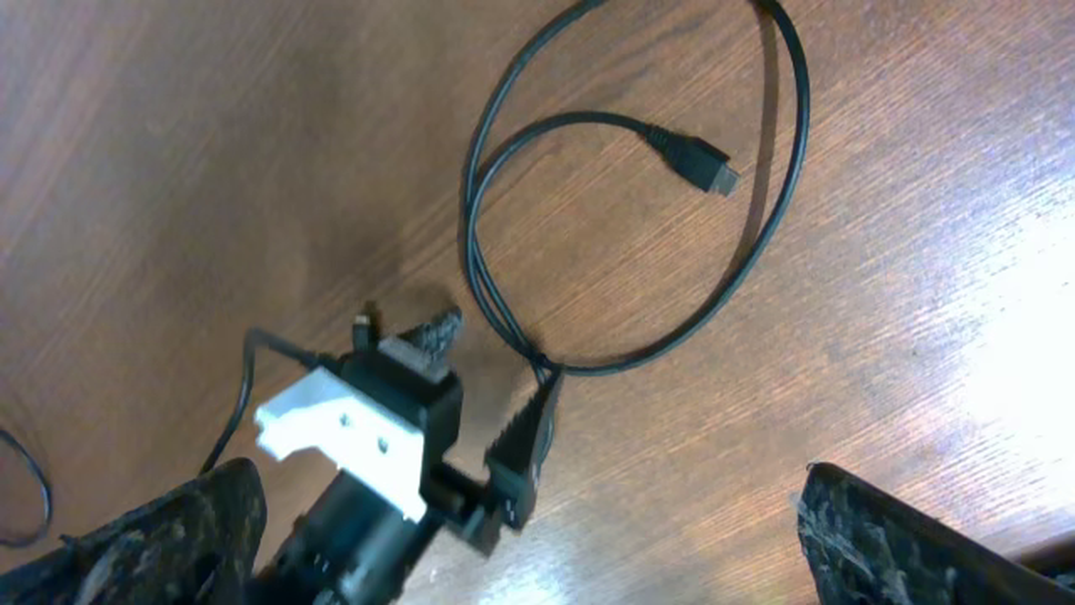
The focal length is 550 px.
Query: How much length does the small plug at pixel [692, 157] have?
(A) 4 cm
(B) 5 cm
Result: (B) 5 cm
Query: How wide must the gripper open to fit around the small plug at pixel [692, 157]?
(A) 1 cm
(B) 2 cm
Result: (B) 2 cm
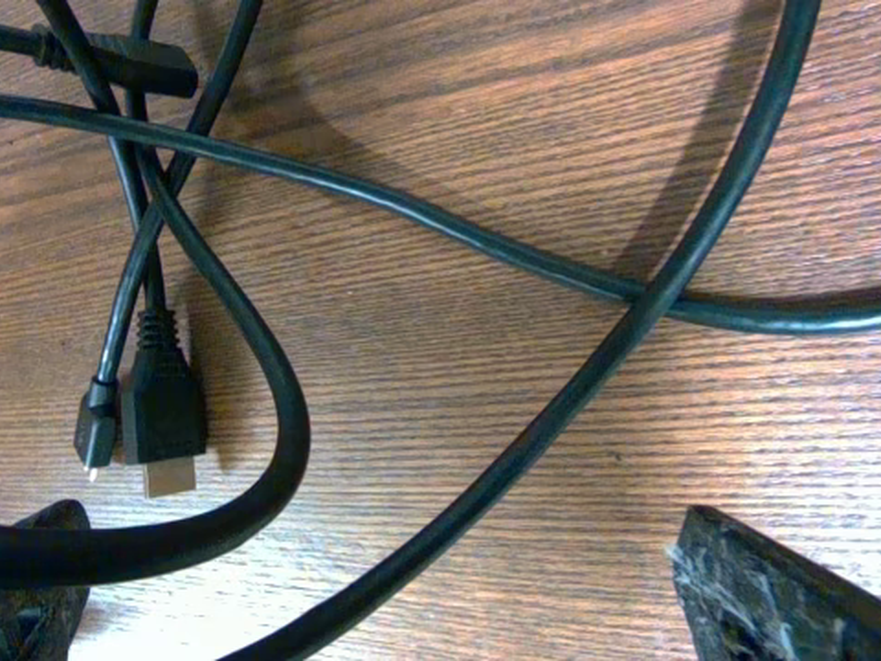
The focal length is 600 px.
Query: How much length does the plug at pixel [164, 406] have?
(A) 11 cm
(B) 5 cm
Result: (B) 5 cm
Query: How wide must the gripper open to fit around the plug at pixel [164, 406]?
(A) 5 cm
(B) 2 cm
Result: (B) 2 cm
